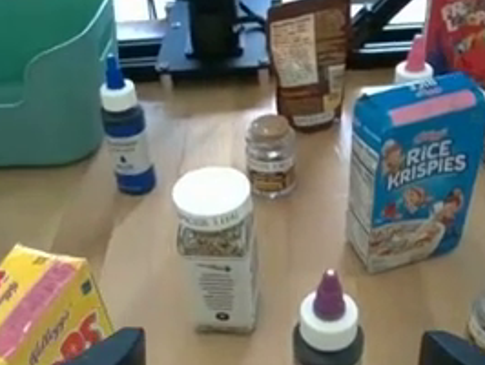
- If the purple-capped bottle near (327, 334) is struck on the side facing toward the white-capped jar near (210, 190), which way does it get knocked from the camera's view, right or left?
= right
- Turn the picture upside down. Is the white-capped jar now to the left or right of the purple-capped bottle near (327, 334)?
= right
